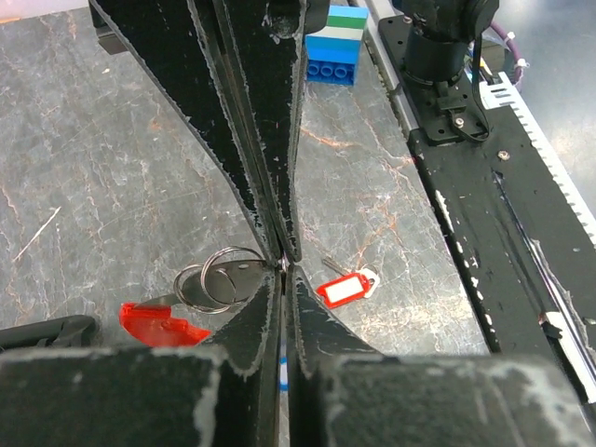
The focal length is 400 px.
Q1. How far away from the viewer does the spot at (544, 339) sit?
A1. approximately 12.8 in

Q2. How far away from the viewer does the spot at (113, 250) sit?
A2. approximately 15.2 in

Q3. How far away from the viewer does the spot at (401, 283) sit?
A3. approximately 13.9 in

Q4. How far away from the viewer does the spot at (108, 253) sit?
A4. approximately 15.1 in

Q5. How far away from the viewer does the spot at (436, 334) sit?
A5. approximately 13.0 in

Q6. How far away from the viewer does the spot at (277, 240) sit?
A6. approximately 5.1 in

